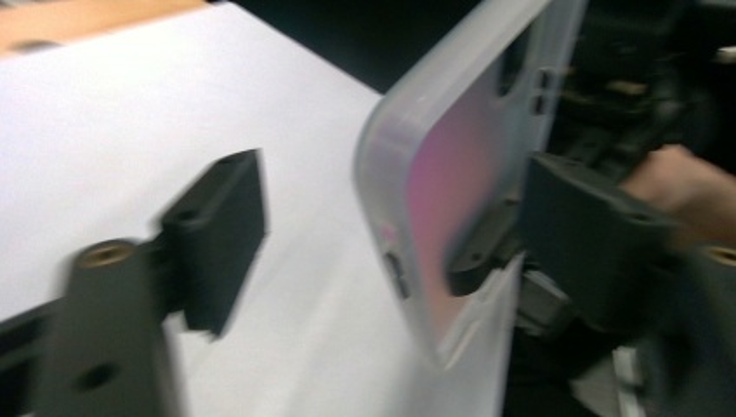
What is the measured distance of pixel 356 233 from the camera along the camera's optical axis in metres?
0.347

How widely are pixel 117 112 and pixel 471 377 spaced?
375 millimetres

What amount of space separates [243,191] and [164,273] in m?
0.026

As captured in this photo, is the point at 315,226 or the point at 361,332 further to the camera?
the point at 315,226

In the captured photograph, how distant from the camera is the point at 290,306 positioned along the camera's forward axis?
0.276m

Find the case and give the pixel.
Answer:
(460, 174)

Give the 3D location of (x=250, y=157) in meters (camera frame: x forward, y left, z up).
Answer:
(0.101, 0.032, 0.014)

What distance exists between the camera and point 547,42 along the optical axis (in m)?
0.162

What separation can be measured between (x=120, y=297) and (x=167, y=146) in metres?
0.301

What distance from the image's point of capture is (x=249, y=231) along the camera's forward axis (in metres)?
0.098

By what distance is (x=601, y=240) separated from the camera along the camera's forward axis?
0.080m

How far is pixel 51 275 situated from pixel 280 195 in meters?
0.169

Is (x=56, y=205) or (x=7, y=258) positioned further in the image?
(x=56, y=205)

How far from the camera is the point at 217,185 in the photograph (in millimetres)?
89

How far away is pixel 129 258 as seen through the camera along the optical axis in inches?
2.95

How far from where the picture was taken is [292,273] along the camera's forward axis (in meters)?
0.295

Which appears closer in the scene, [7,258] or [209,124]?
[7,258]

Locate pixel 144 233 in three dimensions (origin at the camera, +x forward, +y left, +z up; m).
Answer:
(0.269, 0.160, -0.018)
